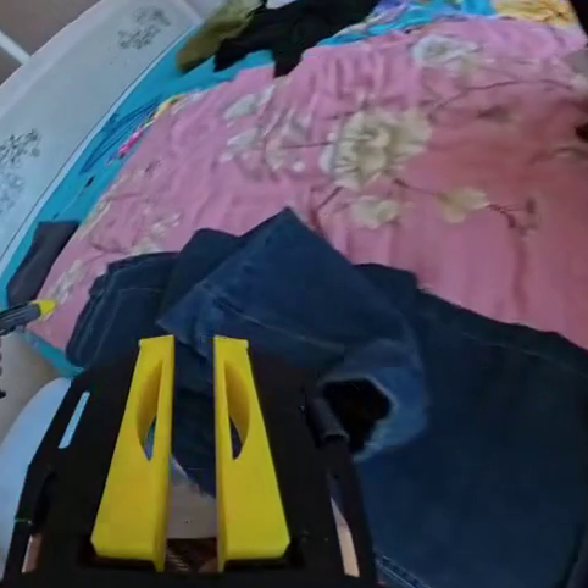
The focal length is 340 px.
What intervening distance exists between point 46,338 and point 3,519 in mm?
468

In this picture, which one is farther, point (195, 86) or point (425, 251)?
point (195, 86)

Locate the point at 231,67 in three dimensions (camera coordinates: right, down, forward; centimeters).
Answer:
(-15.2, -73.0, 97.5)

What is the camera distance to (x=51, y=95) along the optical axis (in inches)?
44.74

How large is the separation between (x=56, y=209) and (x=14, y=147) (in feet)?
1.226

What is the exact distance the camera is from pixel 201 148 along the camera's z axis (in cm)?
71.6

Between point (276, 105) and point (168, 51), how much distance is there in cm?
142.5

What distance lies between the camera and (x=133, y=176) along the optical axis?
837mm

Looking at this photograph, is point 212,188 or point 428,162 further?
point 212,188

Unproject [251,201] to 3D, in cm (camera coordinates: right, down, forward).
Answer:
(-6.2, -14.7, 53.9)

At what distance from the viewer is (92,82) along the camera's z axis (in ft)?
4.204

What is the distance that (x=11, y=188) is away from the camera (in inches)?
41.24

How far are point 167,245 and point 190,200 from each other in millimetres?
110

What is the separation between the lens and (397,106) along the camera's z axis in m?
0.503

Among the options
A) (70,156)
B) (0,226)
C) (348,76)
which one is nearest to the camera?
(348,76)

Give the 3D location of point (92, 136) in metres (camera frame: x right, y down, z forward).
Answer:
(-0.873, -0.772, 1.314)

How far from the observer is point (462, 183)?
0.374 metres

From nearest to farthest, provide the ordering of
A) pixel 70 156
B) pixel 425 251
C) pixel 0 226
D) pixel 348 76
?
1. pixel 425 251
2. pixel 348 76
3. pixel 0 226
4. pixel 70 156

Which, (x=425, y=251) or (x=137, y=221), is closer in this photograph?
(x=425, y=251)

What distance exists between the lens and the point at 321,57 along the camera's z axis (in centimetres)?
69.4

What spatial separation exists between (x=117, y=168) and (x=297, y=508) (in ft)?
3.916

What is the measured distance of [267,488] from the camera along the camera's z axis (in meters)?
0.065

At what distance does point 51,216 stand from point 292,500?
1.418 meters
